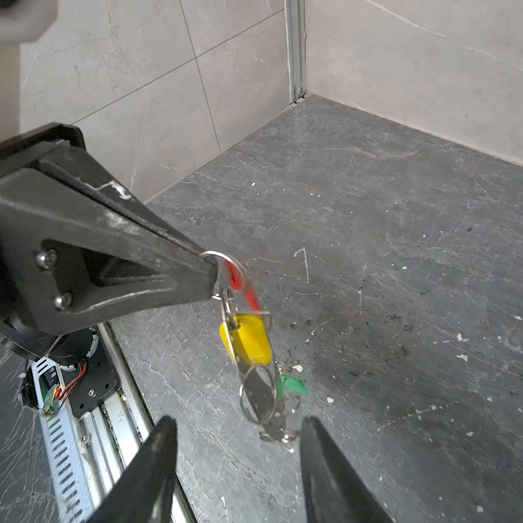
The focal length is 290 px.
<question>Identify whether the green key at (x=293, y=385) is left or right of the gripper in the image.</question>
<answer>Right, judging by the image.</answer>
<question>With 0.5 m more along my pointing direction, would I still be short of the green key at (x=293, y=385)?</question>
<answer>no</answer>
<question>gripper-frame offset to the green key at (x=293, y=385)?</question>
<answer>Move the gripper 0.071 m right, 0.207 m down and 0.200 m forward.</answer>
